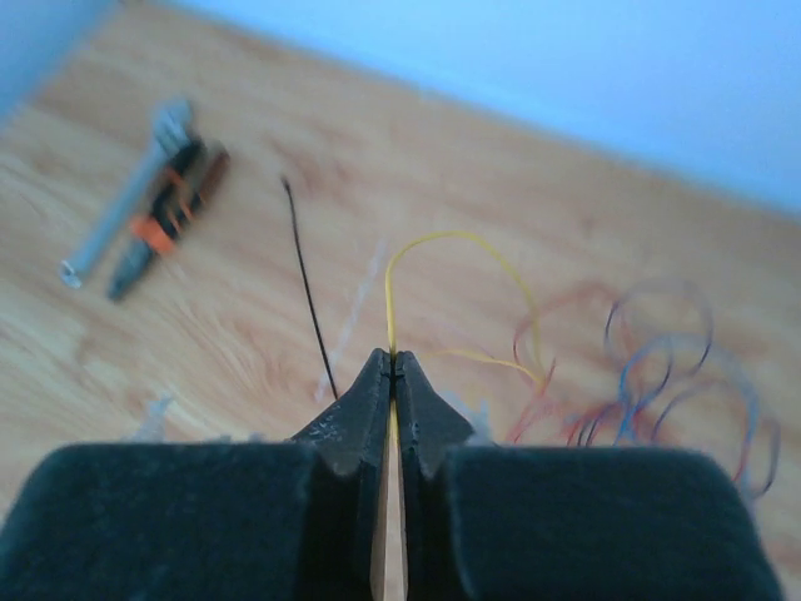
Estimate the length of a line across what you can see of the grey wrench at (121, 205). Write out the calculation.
Actual span ≈ 24.6 cm
Edge pixels: (71, 286), (187, 101)
Apparent span = √((187 − 71)² + (286 − 101)²) = 218 px
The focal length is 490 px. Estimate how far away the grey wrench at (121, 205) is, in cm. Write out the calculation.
Distance from the camera = focal length × actual span ÷ apparent span = 490 × 24.6 ÷ 218 = 55.3 cm
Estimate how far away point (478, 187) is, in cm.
49.2
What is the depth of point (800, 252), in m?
0.426
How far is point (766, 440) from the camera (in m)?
0.375
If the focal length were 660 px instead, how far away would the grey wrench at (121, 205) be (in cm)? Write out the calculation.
Distance from the camera = focal length × actual span ÷ apparent span = 660 × 24.6 ÷ 218 = 74.5 cm
